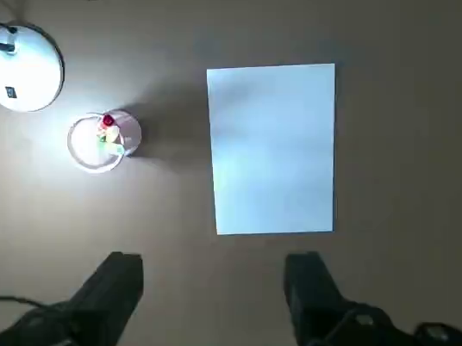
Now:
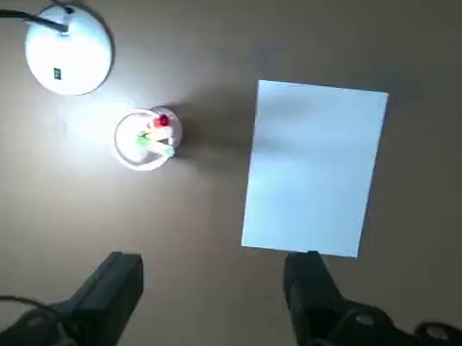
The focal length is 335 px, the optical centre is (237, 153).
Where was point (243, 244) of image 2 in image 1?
[218, 232]
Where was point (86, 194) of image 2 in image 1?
[60, 205]
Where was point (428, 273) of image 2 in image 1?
[407, 237]
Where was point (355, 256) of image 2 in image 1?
[331, 230]
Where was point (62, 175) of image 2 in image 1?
[34, 189]
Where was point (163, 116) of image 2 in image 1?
[107, 116]
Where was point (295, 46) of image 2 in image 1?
[235, 31]
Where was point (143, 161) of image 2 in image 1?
[102, 164]
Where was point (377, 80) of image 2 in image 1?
[322, 53]
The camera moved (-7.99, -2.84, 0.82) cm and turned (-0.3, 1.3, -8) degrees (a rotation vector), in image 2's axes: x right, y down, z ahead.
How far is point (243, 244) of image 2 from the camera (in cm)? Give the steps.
Same point in image 1: (218, 232)
Lens distortion: small
With the camera's turn undone = (218, 232) rotated by (0.3, -1.3, 8) degrees = (200, 226)
Parallax in x = 200 - 243 = -43 px
Pixels from centre = 200 - 237 = -37 px
Depth = (focal length × move right - pixels from centre × move ahead) / parallax = (335 × (-7.99) - (-37) × 0.82) / (-43) = (-2676.65 - (-30.34)) / (-43) = -2646.31 / (-43) = 61.5 cm
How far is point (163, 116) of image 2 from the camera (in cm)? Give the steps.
Same point in image 1: (107, 116)
Lens distortion: small
With the camera's turn undone = (107, 116) rotated by (0.3, -1.3, 8) degrees = (105, 95)
Parallax in x = 105 - 163 = -58 px
Pixels from centre = 105 - 237 = -132 px
Depth = (focal length × move right - pixels from centre × move ahead) / parallax = (335 × (-7.99) - (-132) × 0.82) / (-58) = (-2676.65 - (-108.24)) / (-58) = -2568.41 / (-58) = 44.3 cm
